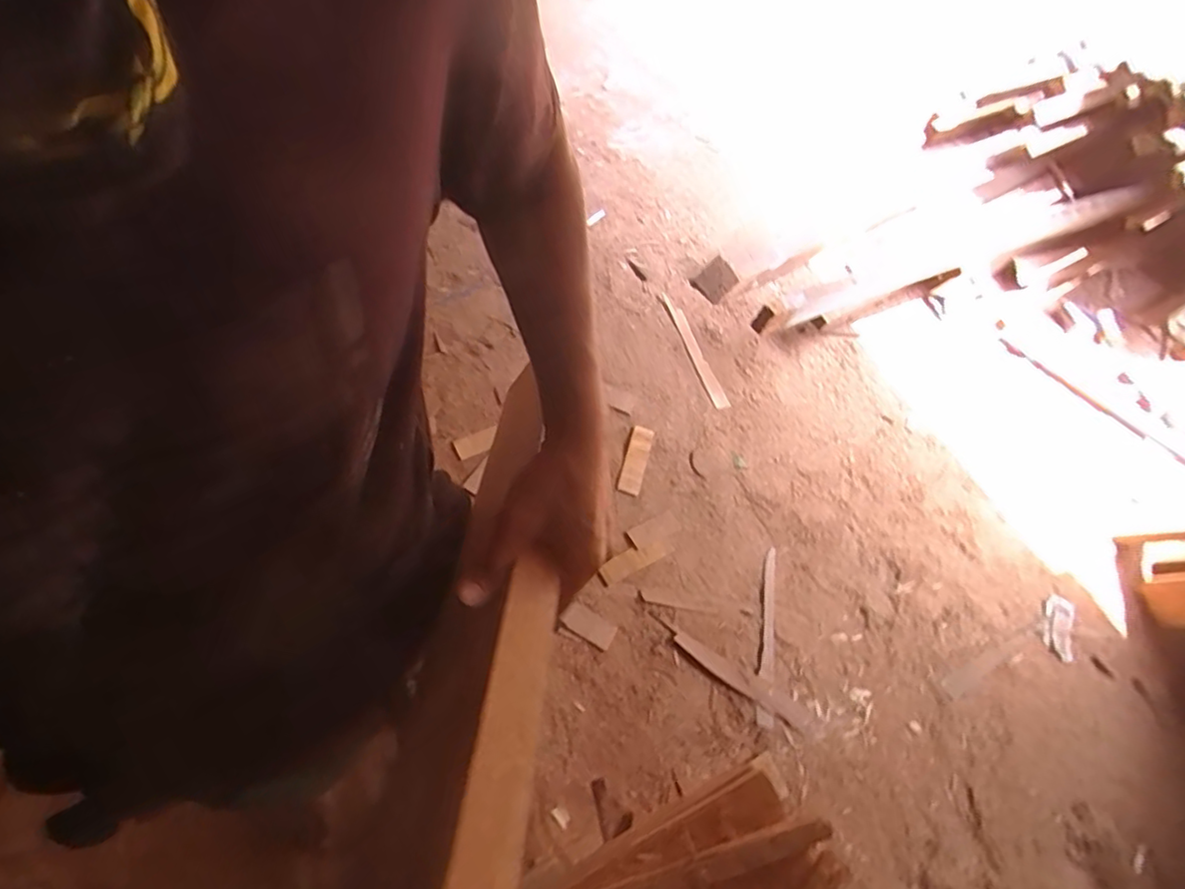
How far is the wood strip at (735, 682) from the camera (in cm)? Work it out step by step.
Edge pixels: (672, 637), (814, 727)
Actual size ≈ 37.0 cm
Size in pixels = √((814 − 672)² + (727 − 637)²) = 168 px
Focal length ≈ 600 px
Depth = focal length × actual size ÷ size in pixels = 600 × 37.0 ÷ 168 = 132.1 cm
